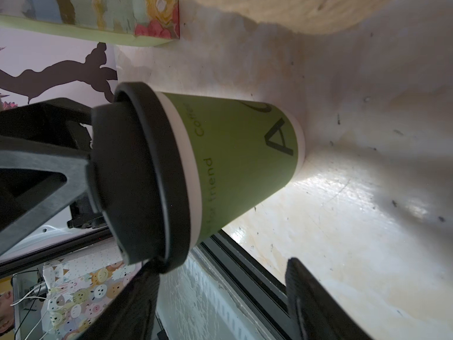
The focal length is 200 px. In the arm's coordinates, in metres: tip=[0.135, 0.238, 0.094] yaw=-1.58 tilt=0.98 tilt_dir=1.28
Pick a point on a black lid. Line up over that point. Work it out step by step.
Black lid: at (136, 176)
Where the gripper would land: (316, 213)
Gap right in the picture ≈ -0.007 m
Gap up in the picture ≈ 0.049 m
Picture right, in the arm's axes = (cos(yaw), sin(yaw)) = (cos(-1.58), sin(-1.58)) = (-0.009, -1.000)
Picture up, in the arm's axes = (-sin(yaw), cos(yaw)) = (1.000, -0.009)
Move = gap right · picture right + gap up · picture up = -0.007 · (-0.009, -1.000) + 0.049 · (1.000, -0.009) = (0.049, 0.007) m
New position = tip + move = (0.135, 0.238) + (0.049, 0.007) = (0.184, 0.245) m
Distance to move = √(0.049² + 0.007²) = 0.049 m
Lined up before the move (within 0.02 m)? 0.049 ≥ 0.02, so no
